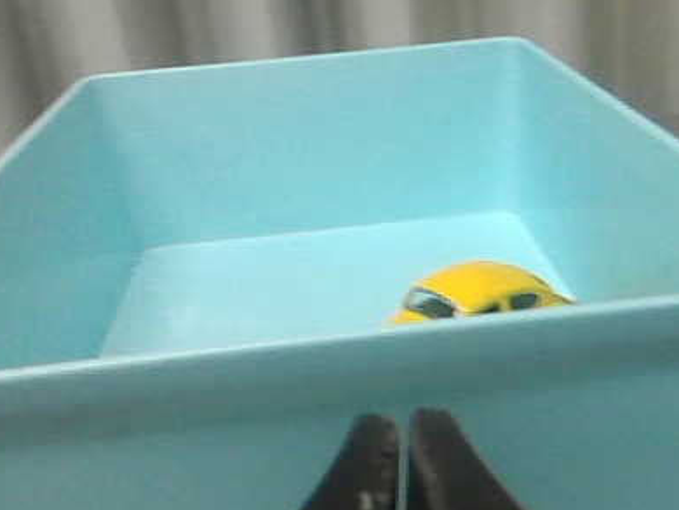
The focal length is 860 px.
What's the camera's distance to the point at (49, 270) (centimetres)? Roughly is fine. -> About 35cm.
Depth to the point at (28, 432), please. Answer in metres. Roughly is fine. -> 0.19m, roughly.
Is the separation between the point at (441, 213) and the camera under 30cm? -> No
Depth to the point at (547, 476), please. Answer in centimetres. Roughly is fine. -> Approximately 20cm.
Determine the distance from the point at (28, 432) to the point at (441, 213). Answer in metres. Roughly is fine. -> Best guess: 0.33m.
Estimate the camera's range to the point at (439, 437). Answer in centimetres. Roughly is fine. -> It's about 10cm away.
